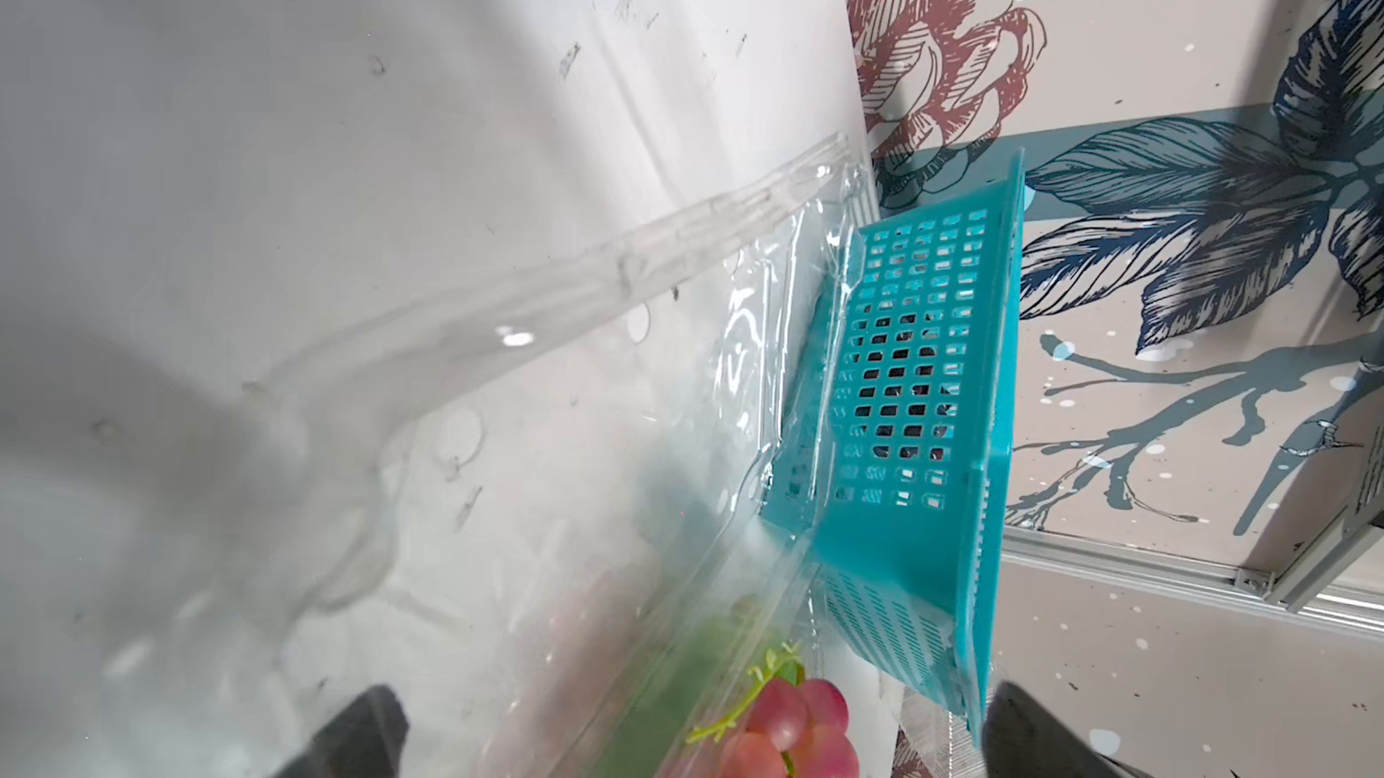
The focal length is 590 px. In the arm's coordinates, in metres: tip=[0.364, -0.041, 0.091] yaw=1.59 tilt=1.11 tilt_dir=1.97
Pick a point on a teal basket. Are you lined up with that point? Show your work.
Teal basket: at (923, 361)
Where the gripper would land if lowered vertically: (387, 597)
Offset right in the picture ≈ 0.229 m
Offset up in the picture ≈ 0.031 m
Picture right, in the arm's axes = (cos(yaw), sin(yaw)) = (cos(1.59), sin(1.59)) = (-0.019, 1.000)
Picture up, in the arm's axes = (-sin(yaw), cos(yaw)) = (-1.000, -0.019)
Move = offset right × picture right + offset up × picture up = 0.229 × (-0.019, 1.000) + 0.031 × (-1.000, -0.019) = (-0.035, 0.228) m
Goal = tip + move = (0.364, -0.041) + (-0.035, 0.228) = (0.329, 0.187) m
Distance to move = √((-0.035)² + 0.228²) = 0.231 m
Lined up (within 0.02 m)? 0.231 ≥ 0.02, so no
